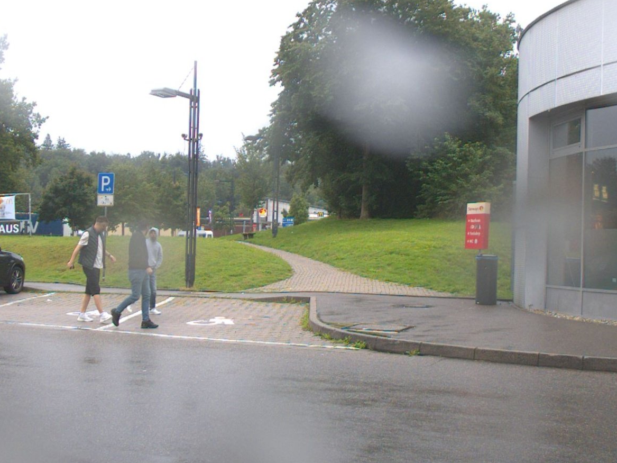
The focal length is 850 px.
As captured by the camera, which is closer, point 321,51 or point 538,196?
point 538,196

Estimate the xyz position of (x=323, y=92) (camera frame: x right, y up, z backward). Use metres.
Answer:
(0.73, 6.49, -41.81)

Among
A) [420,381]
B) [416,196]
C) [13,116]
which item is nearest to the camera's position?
[420,381]

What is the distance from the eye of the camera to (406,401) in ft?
26.4

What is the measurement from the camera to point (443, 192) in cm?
4191

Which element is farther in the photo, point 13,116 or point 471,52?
point 13,116

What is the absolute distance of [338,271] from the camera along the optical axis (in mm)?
26107

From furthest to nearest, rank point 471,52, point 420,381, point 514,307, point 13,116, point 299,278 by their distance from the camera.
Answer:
1. point 13,116
2. point 471,52
3. point 299,278
4. point 514,307
5. point 420,381

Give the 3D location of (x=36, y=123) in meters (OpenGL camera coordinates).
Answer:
(-17.30, 6.55, -53.54)

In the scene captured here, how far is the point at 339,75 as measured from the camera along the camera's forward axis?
42.1 meters

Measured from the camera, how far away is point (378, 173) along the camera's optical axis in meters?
45.6

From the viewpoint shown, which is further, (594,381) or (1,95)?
(1,95)

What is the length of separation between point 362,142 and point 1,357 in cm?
3705

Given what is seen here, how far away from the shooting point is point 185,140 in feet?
75.9

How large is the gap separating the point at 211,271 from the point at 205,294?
176 inches

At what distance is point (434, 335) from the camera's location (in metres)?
12.1

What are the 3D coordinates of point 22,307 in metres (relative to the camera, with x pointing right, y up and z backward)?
(-6.34, -1.61, -18.61)

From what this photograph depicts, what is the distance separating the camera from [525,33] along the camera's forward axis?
17692 millimetres

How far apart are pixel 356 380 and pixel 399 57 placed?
1345 inches

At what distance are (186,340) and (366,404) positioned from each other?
5495 mm

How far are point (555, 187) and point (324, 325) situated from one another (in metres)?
6.41

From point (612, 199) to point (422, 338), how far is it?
41.0 ft

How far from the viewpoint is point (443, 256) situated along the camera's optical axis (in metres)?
29.0
